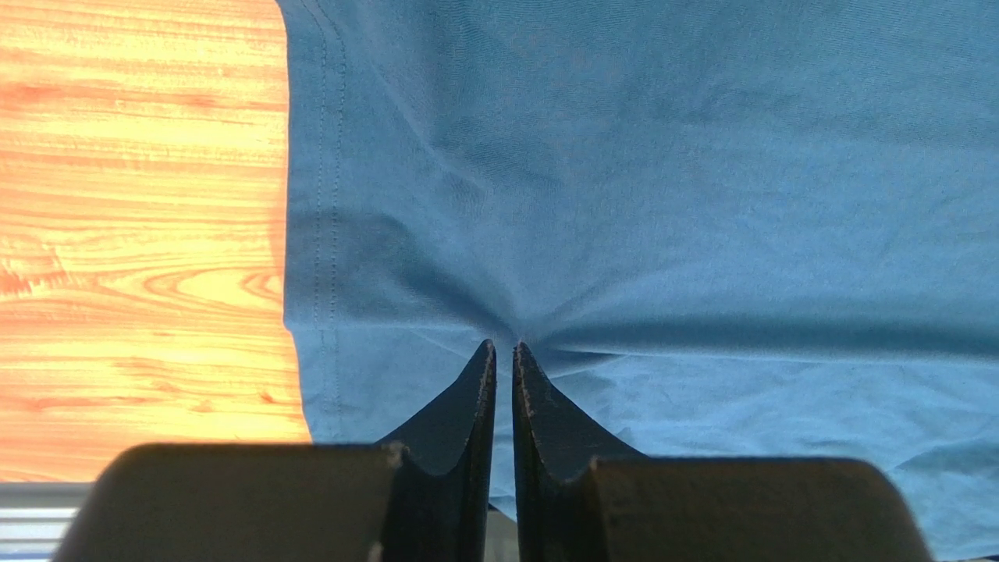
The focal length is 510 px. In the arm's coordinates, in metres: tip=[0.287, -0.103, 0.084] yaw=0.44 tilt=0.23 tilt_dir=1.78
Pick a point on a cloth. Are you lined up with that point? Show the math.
Cloth: pixel (660, 186)
Going straight down, the gripper lands at: (496, 224)
Gap right in the image: about 0.066 m
Gap up in the image: about 0.015 m
Image right, in the arm's axes = (cos(yaw), sin(yaw)) = (cos(0.44), sin(0.44)) = (0.905, 0.426)
Image up, in the arm's axes = (-sin(yaw), cos(yaw)) = (-0.426, 0.905)
Move = gap right * image right + gap up * image up = 0.066 * (0.905, 0.426) + 0.015 * (-0.426, 0.905) = (0.053, 0.042) m
Target = tip + move = (0.287, -0.103) + (0.053, 0.042) = (0.340, -0.061) m
Distance to move = sqrt(0.053^2 + 0.042^2) = 0.068 m
Lined up (within 0.02 m)? 0.068 >= 0.02, so no
